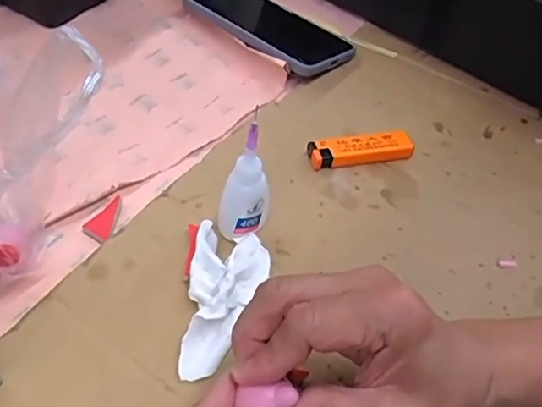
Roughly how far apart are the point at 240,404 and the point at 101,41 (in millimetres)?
383

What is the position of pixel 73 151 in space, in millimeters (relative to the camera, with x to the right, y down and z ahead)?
(-147, -38, 416)

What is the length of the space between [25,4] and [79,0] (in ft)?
0.163

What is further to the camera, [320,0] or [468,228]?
[320,0]

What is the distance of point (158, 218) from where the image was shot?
15.13 inches

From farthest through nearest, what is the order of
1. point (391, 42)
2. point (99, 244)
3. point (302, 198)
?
point (391, 42)
point (302, 198)
point (99, 244)

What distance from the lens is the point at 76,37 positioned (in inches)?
10.76

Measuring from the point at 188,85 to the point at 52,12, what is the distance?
0.150m

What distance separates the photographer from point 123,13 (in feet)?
1.807

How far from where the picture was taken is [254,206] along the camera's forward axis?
358mm

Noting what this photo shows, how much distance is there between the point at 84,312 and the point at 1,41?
0.992 feet

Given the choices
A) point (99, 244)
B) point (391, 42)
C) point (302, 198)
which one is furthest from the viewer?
point (391, 42)

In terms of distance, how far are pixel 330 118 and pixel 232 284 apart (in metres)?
0.202

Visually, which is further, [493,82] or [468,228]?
[493,82]

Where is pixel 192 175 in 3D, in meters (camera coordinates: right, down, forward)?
(-0.058, -0.020, 0.412)

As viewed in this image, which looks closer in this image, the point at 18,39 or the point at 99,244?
the point at 99,244

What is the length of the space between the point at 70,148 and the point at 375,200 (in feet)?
0.753

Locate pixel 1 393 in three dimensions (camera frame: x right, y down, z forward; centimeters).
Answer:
(-14.3, 10.0, 30.0)

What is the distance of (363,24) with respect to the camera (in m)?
0.574

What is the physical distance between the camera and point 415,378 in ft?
0.812

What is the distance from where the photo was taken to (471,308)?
0.367 m

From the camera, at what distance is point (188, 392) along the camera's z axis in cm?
30.9

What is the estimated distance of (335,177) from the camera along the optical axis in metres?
0.427
